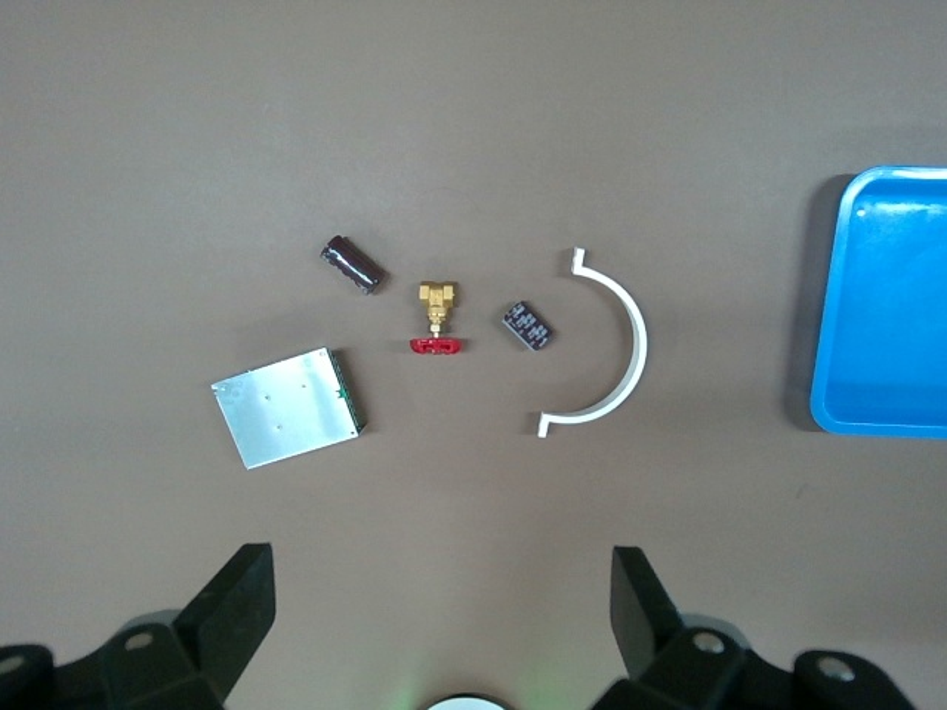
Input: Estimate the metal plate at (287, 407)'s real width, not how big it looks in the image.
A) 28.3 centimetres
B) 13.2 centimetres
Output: B
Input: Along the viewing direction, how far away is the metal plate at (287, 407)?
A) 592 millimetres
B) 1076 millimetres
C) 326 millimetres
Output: A
